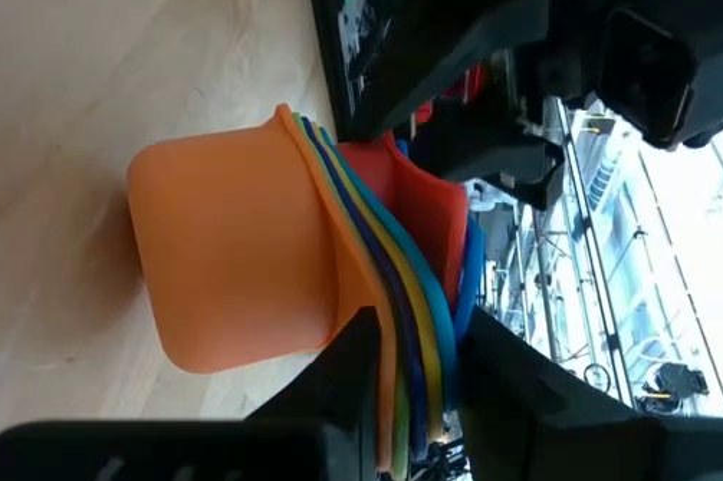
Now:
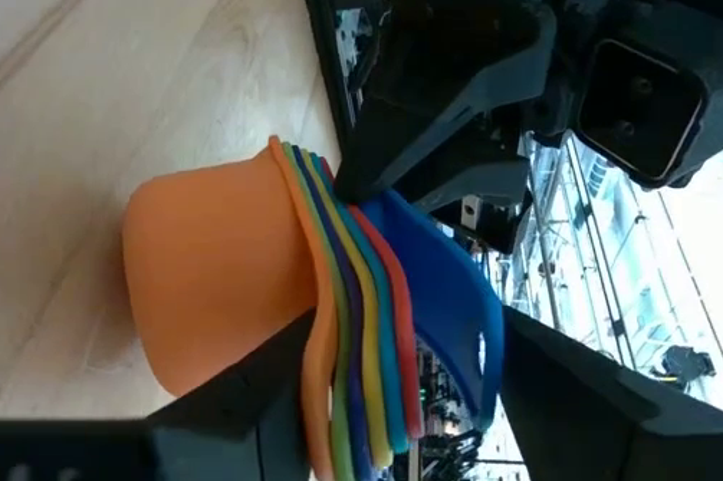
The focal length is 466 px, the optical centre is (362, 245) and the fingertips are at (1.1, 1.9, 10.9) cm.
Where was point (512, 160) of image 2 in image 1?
[531, 144]
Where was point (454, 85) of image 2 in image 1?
[460, 28]
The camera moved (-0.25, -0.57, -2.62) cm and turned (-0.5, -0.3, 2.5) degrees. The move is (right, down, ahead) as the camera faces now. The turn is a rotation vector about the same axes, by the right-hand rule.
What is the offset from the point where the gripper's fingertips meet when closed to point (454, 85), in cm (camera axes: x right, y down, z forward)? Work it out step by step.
In image 1: (460, 28)
Lens distortion: small
Corrected for the turn = (460, 28) rotated by (0.5, 0.3, -2.5) degrees = (453, 19)
Parallax in y = 19 − 85 = -66 px
Pixels from centre = 19 − 245 = -226 px
Depth = (focal length × move down − pixels from centre × move ahead) ÷ parallax = (466 × (-0.57) − (-226) × (-2.62)) ÷ (-66) = (-265.62 − 592.12) ÷ (-66) = -857.74 ÷ (-66) = 13.0 cm
Right of the camera = (x − centre x) × depth ÷ focal length = (454 − 362) × 13.0 ÷ 466 = 2.6 cm
Down from the camera = (y − centre y) × depth ÷ focal length = (85 − 245) × 13.0 ÷ 466 = -4.5 cm
From the fingertips = (right, down, depth) − fingertips = (2.6, -4.5, 13.0) − (1.1, 1.9, 10.9) = (1.5, -6.4, 2.1) cm
Would the fingertips close on that exact spot? no
